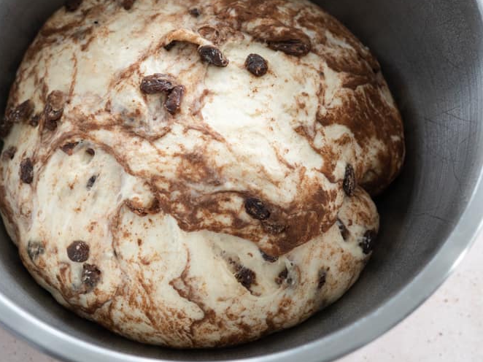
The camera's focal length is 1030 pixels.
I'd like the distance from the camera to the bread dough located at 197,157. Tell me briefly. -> 44.2cm.
